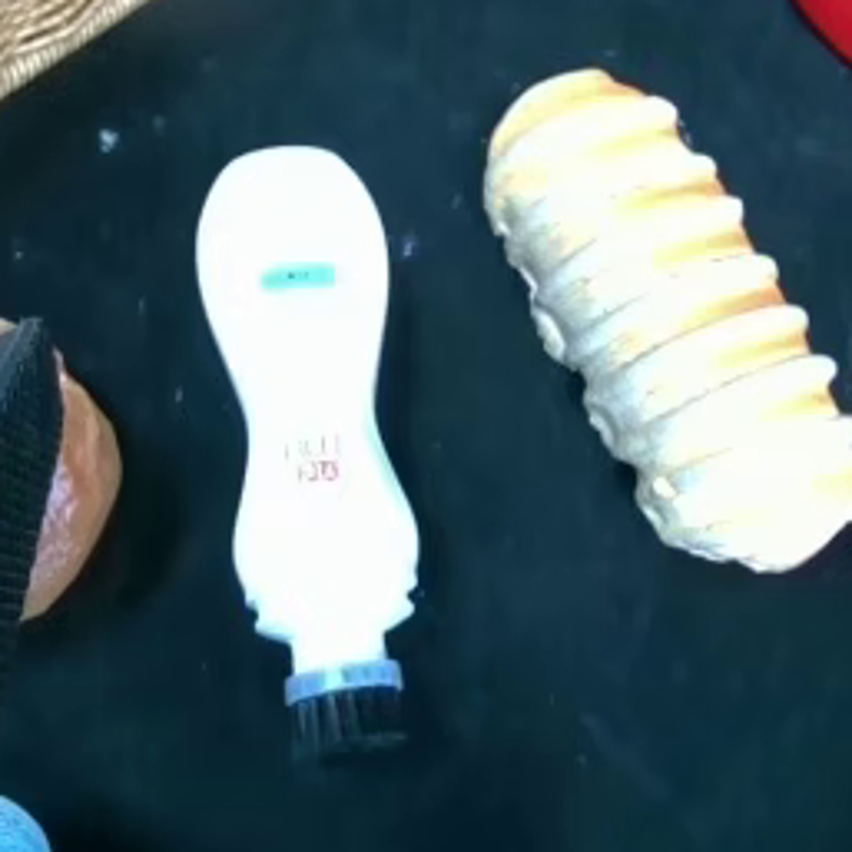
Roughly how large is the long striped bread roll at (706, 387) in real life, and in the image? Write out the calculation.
True size ≈ 14.5 cm
Edge pixels: (534, 86), (805, 558)
Apparent size = √((805 - 534)² + (558 - 86)²) = 544 px
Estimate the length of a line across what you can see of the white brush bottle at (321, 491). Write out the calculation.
True size ≈ 14.7 cm
Edge pixels: (278, 151), (354, 749)
Apparent size = √((354 - 278)² + (749 - 151)²) = 603 px
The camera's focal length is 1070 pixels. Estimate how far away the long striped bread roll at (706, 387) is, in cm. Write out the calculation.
Depth = focal length × true size / apparent size = 1070 × 14.5 / 544 = 28.5 cm
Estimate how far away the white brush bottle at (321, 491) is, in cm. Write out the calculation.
Depth = focal length × true size / apparent size = 1070 × 14.7 / 603 = 26.1 cm
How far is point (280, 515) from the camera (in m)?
0.24
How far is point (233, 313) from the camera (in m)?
0.26
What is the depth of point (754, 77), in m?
0.35
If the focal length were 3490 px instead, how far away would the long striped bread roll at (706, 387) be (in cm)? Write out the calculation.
Depth = focal length × true size / apparent size = 3490 × 14.5 / 544 = 93.0 cm
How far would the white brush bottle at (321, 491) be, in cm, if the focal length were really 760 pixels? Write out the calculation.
Depth = focal length × true size / apparent size = 760 × 14.7 / 603 = 18.5 cm
